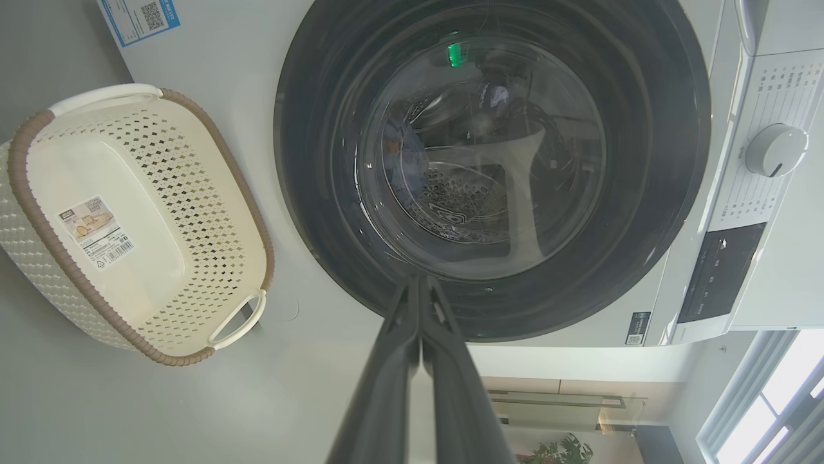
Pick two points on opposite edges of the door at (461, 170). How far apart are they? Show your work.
True span ≈ 43.4 cm
Opposite edges: (277, 170), (703, 170)
Span in the image = 703 − 277 = 426 px
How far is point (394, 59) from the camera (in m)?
0.316
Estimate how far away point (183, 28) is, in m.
0.325
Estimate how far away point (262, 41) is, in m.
0.320
